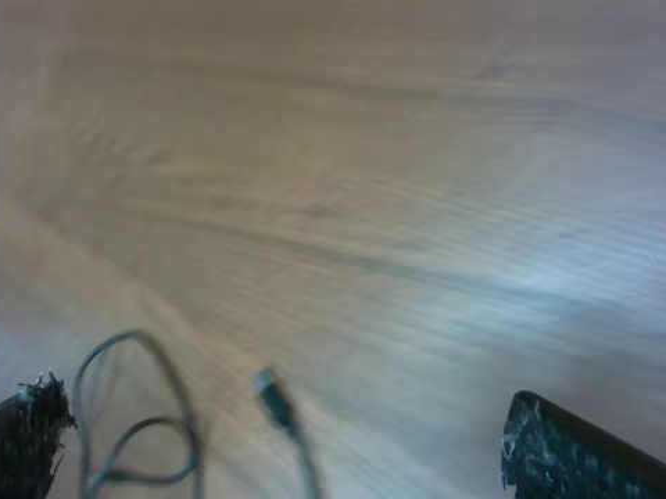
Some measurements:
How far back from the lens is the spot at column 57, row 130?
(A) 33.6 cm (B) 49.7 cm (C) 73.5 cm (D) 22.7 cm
(B) 49.7 cm
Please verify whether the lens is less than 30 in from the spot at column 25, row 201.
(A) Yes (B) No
(A) Yes
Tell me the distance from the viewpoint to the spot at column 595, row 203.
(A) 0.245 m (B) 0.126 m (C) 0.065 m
(A) 0.245 m
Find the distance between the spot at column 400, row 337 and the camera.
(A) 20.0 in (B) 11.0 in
(B) 11.0 in
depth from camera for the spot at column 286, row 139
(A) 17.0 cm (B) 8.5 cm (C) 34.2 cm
(C) 34.2 cm
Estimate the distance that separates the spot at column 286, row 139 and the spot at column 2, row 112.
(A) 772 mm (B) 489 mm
(B) 489 mm
